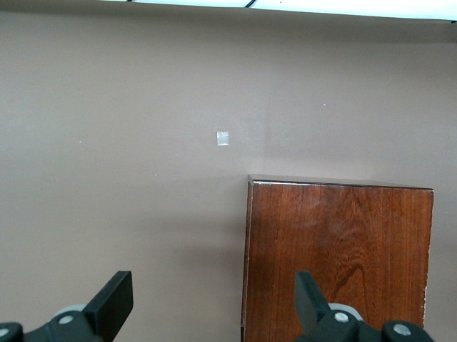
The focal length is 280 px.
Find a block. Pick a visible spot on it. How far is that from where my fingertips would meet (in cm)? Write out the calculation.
Where the fingertips would meet: pixel (213, 278), depth ~ 16.4 cm
Block: pixel (358, 234), depth ~ 39.1 cm
Ahead = object depth - fingertip depth = 39.1 - 16.4 = 22.7 cm
Right of the fingertips ~ 19.1 cm
Down from the fingertips ~ 2.4 cm
Distance = sqrt(ahead**2 + right**2 + down**2) = sqrt(22.7**2 + 19.1**2 + 2.4**2) = 29.8 cm
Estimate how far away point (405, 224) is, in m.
0.389
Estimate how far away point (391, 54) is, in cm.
59.0
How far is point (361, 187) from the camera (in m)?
0.391
